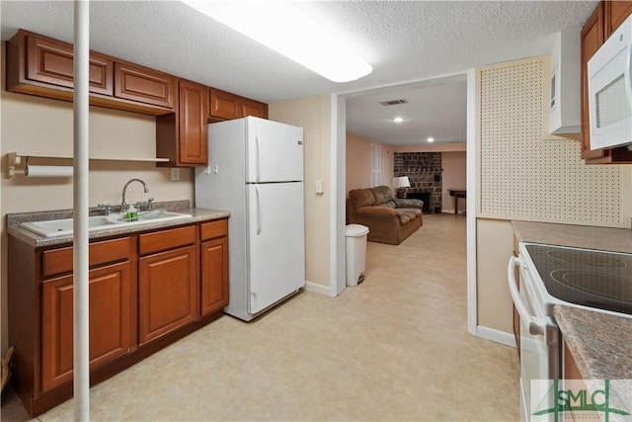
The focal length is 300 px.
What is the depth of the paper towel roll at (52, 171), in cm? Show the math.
Opposite edges: (25, 171), (73, 171)
Actual size ~ 29.8 cm
Apparent size = 73 - 25 = 48 px
Distance from the camera = focal length * actual size / apparent size = 300 * 29.8 / 48 = 186.2 cm
